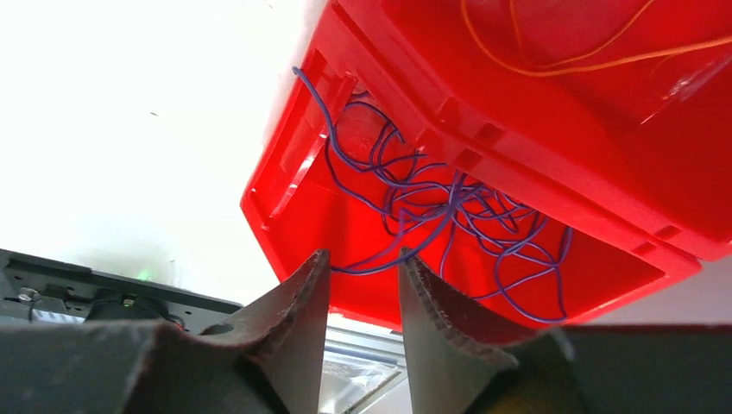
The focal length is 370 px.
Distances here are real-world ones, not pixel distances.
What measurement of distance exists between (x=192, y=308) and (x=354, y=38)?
30.9cm

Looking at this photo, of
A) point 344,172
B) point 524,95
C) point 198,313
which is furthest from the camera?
point 198,313

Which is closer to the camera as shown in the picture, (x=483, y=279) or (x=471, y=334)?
(x=471, y=334)

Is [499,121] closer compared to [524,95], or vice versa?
[499,121]

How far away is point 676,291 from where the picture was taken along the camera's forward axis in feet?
0.637

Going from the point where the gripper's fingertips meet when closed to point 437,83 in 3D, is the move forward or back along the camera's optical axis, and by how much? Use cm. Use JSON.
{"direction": "back", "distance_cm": 4.3}

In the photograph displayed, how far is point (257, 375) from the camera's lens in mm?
52

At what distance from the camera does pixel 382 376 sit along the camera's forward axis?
460 mm

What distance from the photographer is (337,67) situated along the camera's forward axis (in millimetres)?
132

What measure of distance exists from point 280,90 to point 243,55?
0.92 inches

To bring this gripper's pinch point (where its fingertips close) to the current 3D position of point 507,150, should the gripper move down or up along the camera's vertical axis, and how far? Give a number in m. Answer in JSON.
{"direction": "up", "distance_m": 0.036}

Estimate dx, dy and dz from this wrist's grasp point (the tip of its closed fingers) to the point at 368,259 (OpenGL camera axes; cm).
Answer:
(0.2, -1.0, -6.5)

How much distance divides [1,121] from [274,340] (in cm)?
24.8

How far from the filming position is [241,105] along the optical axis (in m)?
0.195

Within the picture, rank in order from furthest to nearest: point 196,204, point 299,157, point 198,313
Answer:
point 198,313, point 196,204, point 299,157

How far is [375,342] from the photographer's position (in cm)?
39.3

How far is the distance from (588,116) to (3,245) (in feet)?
1.348

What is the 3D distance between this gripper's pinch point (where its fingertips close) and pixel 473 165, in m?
0.057

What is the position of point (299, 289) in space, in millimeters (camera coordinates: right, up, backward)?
(-18, -21, -99)

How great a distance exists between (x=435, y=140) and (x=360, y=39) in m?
0.043

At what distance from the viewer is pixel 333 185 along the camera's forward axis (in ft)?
0.751

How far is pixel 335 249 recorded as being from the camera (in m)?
0.207

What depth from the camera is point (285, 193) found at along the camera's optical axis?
17.9 cm

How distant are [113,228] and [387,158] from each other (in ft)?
0.699

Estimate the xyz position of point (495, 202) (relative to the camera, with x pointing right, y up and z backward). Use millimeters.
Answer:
(75, 5, -217)

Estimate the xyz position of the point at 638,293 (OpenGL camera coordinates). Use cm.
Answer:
(12.4, -3.8, -16.8)

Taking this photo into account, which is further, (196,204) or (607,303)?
(196,204)
